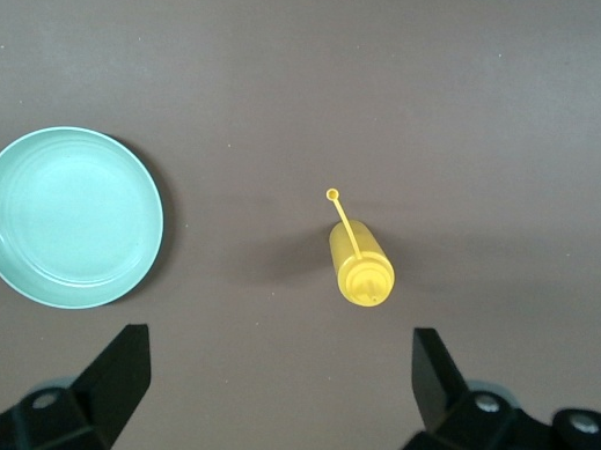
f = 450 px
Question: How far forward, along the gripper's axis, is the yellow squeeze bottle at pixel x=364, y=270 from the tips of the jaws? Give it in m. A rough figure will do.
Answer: Around 0.20 m forward.

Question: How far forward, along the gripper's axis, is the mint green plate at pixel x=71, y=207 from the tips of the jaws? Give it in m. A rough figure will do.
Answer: Around 0.33 m forward.

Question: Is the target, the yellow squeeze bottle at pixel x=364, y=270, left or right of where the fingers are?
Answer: Should be right.

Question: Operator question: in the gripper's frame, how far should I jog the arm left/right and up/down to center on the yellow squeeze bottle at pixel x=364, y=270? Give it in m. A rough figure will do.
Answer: It's 0.05 m to the right and 0.04 m down in the gripper's frame.

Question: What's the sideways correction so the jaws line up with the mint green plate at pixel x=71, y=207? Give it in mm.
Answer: Probably 257 mm to the left.

